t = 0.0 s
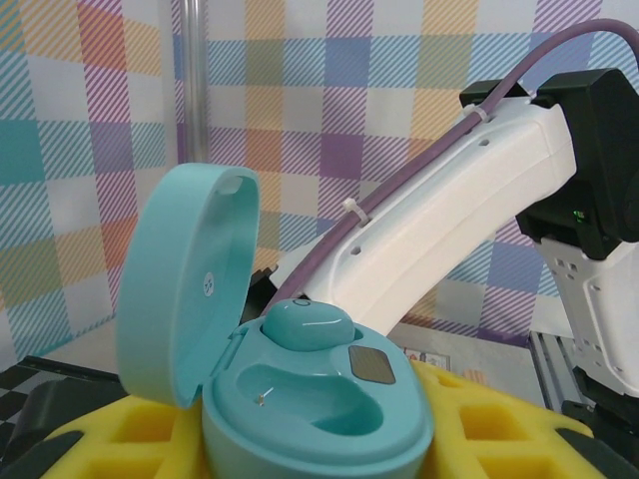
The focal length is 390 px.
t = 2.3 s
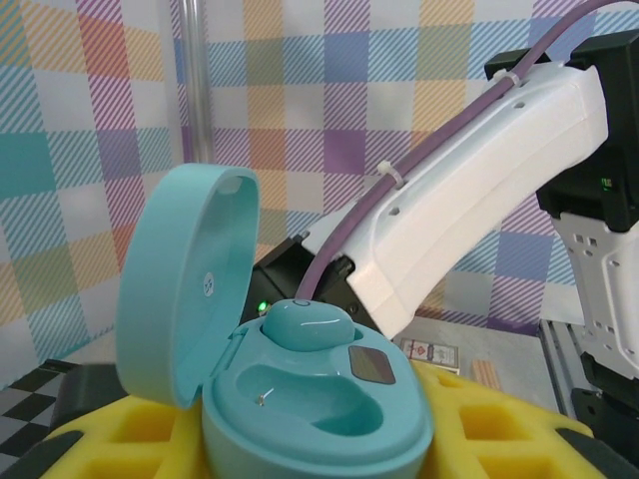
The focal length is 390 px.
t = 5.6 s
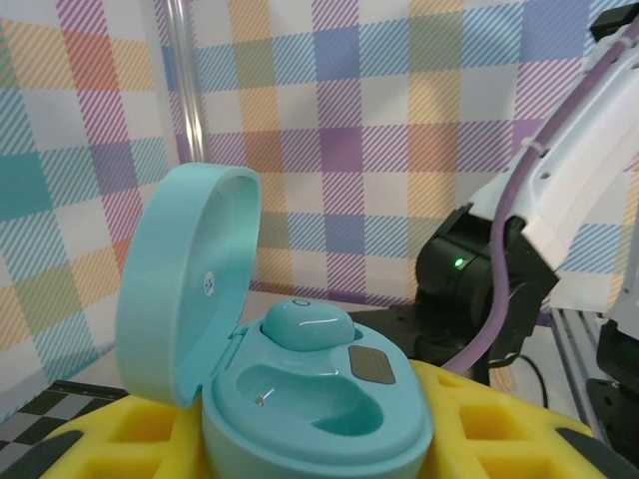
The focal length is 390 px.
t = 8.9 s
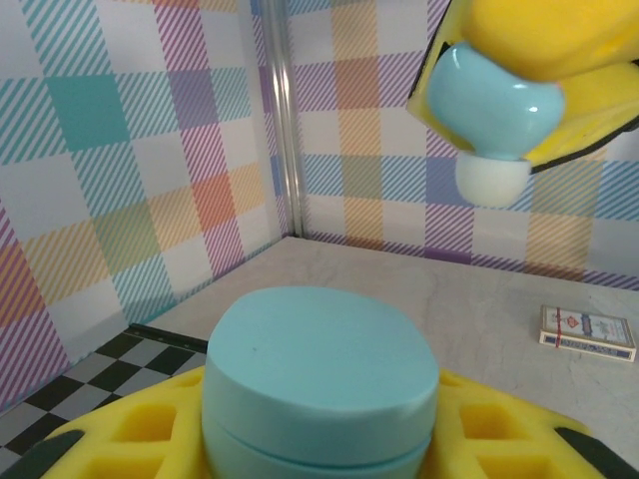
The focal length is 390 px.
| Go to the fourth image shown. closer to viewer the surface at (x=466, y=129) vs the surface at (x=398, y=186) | The surface at (x=466, y=129). |
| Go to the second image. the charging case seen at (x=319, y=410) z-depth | 68 millimeters. |
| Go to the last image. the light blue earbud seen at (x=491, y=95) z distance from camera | 58 millimeters. |
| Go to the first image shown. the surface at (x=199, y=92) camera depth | 844 millimeters. |
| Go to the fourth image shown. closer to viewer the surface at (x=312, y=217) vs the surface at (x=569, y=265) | The surface at (x=569, y=265). |
